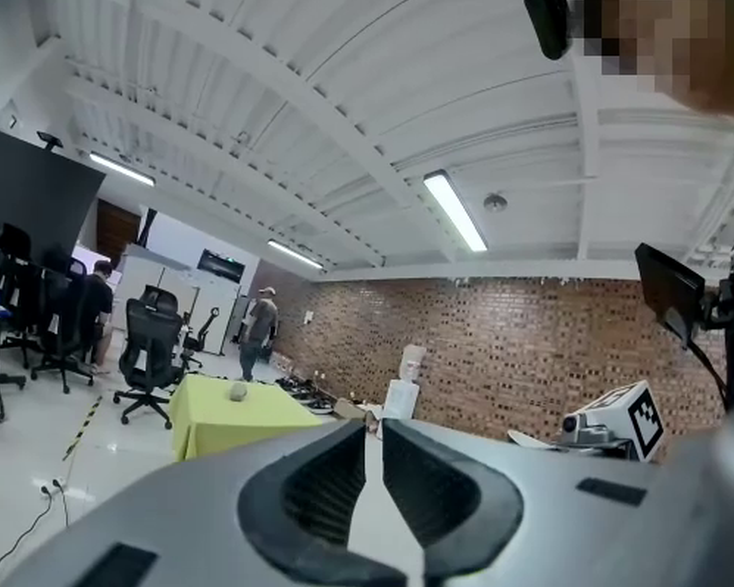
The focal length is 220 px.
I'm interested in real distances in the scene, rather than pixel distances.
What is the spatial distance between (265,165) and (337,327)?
3112mm

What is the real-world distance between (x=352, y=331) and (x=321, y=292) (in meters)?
1.593

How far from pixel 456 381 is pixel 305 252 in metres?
4.025

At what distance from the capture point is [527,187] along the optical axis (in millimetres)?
1711

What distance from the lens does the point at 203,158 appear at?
2.106 meters

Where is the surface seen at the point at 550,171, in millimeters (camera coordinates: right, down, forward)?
(1589, -1104, 1488)

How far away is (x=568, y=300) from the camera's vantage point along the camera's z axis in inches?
78.89

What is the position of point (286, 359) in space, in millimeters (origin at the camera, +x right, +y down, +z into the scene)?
(-2009, 1617, 5144)

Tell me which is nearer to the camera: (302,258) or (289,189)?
(289,189)

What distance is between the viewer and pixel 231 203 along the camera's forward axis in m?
3.562

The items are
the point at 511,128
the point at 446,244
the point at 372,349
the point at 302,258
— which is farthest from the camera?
the point at 302,258

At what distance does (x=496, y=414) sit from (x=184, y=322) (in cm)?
415.1

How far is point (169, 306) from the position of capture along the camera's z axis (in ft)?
4.679

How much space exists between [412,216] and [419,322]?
155.2 centimetres

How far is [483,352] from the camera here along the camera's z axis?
97.56 inches

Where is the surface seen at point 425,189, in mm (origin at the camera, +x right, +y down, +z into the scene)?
(632, -1143, 2274)

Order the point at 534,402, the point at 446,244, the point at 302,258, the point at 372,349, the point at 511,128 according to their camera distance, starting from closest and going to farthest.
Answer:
the point at 511,128 < the point at 534,402 < the point at 446,244 < the point at 372,349 < the point at 302,258

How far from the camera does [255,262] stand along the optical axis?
8.676m

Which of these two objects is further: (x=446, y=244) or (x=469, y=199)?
(x=446, y=244)

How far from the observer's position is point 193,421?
599mm

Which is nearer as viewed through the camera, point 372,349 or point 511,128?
point 511,128

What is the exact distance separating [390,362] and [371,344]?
52.0cm

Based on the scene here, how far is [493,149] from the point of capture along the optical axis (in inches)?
61.29
